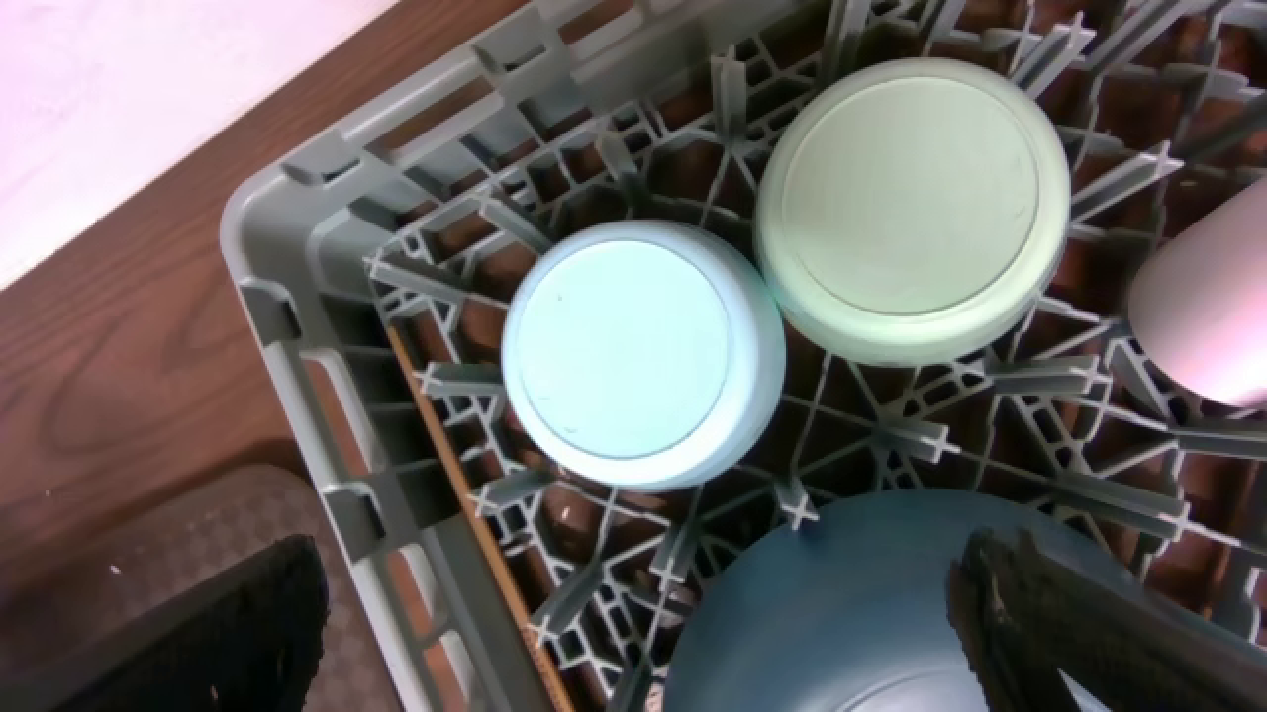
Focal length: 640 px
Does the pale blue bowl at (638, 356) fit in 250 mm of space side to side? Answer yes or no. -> Yes
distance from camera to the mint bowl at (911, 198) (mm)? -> The mint bowl at (911, 198) sits about 216 mm away.
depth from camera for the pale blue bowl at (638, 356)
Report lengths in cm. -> Depth: 23.3 cm.
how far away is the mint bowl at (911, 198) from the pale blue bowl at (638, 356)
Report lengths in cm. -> roughly 10.8 cm
